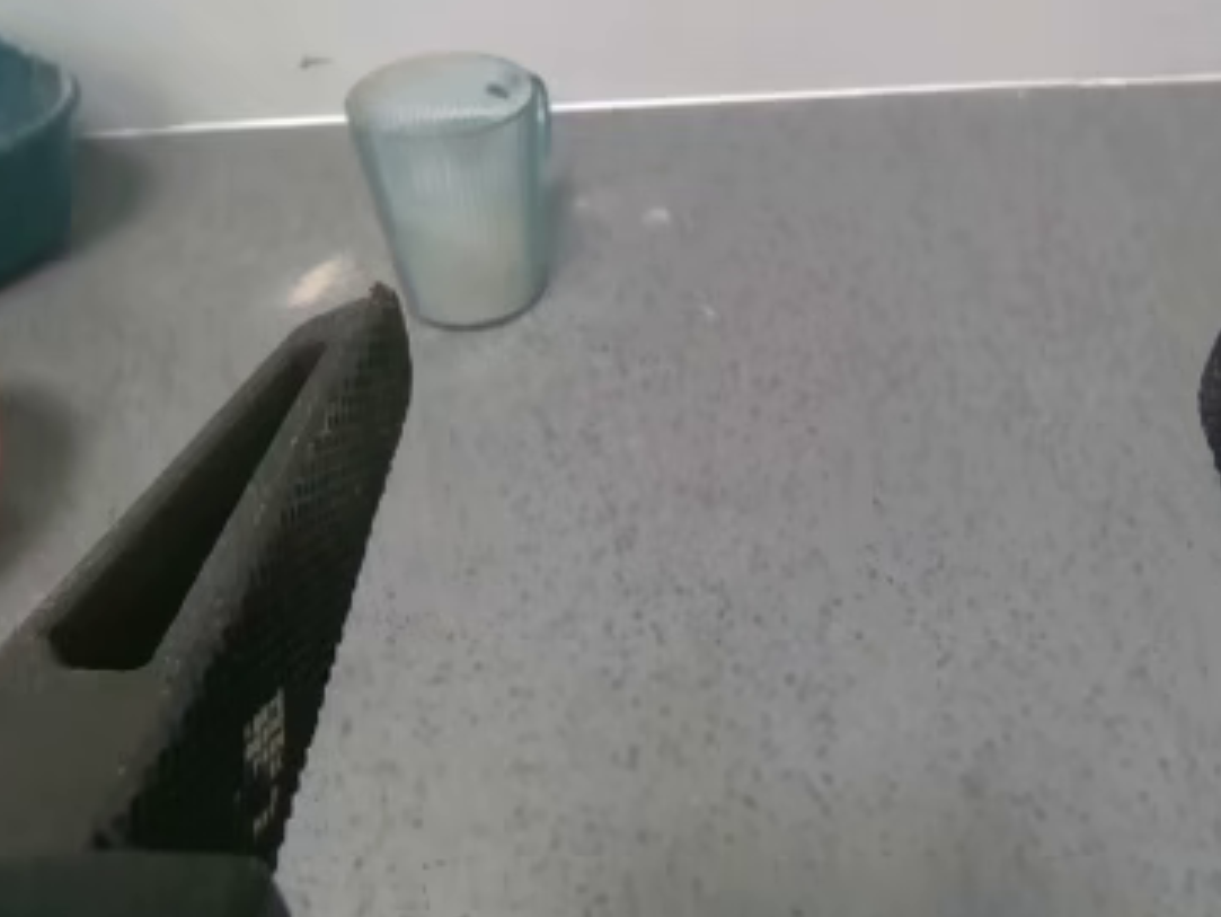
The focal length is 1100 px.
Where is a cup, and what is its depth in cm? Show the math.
Position in the image: (438, 93)
Edge pixels: (448, 55), (448, 326)
Apparent size = 326 - 55 = 271 px
Actual size ≈ 12.9 cm
Depth = focal length · actual size / apparent size = 1100 · 12.9 / 271 = 52.4 cm
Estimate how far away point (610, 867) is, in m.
0.337
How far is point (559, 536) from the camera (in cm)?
43.8
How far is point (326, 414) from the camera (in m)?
0.099
